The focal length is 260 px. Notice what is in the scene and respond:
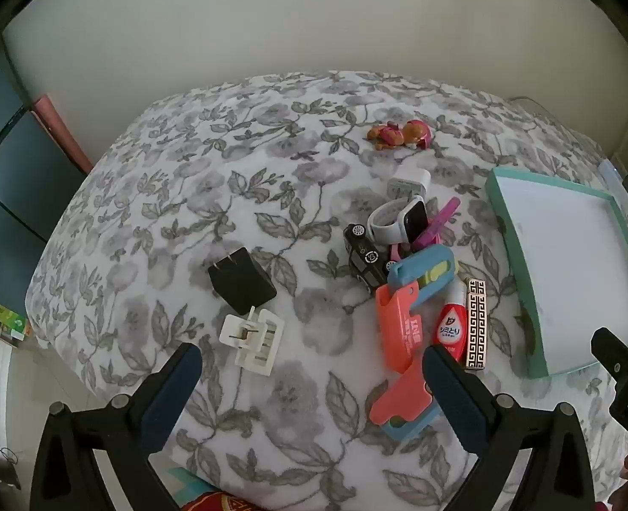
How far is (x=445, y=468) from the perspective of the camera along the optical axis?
0.139 m

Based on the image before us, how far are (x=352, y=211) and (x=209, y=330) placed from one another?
190 mm

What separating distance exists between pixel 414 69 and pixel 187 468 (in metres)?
0.726

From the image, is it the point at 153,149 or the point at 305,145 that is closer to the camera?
the point at 305,145

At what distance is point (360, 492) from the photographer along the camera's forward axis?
0.142m

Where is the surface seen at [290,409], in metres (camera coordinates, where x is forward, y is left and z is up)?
(0.187, 0.019, -0.125)

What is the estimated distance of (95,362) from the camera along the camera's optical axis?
226 millimetres

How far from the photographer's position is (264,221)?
285 millimetres

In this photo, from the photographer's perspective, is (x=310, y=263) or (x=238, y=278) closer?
(x=238, y=278)

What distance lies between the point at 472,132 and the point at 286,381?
41.7 cm

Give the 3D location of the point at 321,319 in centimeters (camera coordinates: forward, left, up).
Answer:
(22.3, -0.6, -5.5)

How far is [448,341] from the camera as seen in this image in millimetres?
178

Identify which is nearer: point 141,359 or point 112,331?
point 141,359

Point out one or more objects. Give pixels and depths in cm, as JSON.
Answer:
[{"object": "white plug adapter", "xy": [252, 334], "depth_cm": 18.2}, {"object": "floral blanket", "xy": [269, 216], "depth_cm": 28.7}, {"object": "coral plastic clip", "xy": [392, 331], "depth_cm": 17.4}, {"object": "black charger", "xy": [241, 282], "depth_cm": 20.5}]

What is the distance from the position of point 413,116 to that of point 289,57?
1.127ft

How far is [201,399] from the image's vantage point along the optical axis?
19.8cm

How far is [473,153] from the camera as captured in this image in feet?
0.971

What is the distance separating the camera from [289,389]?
195 millimetres
